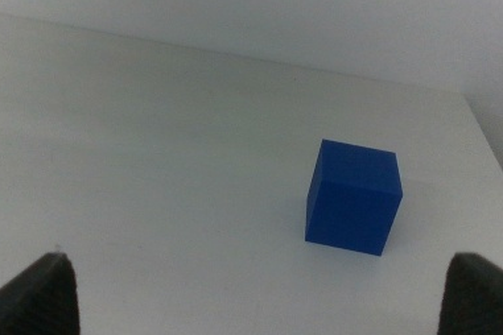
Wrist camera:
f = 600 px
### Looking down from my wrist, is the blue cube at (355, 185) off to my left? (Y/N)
N

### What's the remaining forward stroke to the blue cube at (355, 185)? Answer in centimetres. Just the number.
23

